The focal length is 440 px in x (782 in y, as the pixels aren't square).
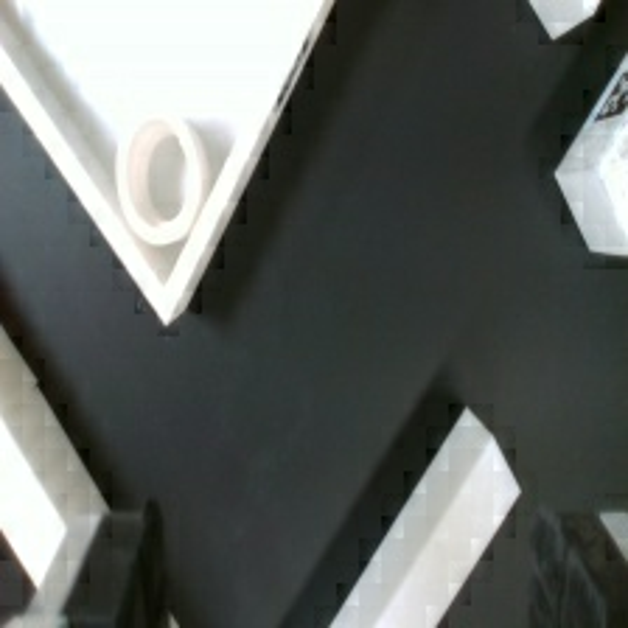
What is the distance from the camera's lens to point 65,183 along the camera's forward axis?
0.207 metres

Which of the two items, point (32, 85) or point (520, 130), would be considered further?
point (520, 130)

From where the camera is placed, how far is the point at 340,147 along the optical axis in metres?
0.215

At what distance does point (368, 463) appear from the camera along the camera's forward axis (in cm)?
22.6

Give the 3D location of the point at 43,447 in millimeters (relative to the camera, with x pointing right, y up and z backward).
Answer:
(-123, -35, -198)

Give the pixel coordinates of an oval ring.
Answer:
(164, 178)

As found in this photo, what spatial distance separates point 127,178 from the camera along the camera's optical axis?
0.180 m

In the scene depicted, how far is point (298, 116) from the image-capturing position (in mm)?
212

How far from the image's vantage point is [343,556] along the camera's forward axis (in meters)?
0.229

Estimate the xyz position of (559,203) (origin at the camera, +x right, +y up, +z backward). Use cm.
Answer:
(12.2, 3.0, -22.4)

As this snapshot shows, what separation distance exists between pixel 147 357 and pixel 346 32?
5.12 inches

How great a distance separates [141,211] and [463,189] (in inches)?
5.95

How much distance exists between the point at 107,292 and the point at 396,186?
0.142 metres

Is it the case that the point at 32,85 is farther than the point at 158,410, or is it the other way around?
the point at 158,410

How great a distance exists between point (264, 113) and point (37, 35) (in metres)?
0.108

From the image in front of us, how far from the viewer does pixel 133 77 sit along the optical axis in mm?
202

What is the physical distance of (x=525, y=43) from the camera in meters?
0.218
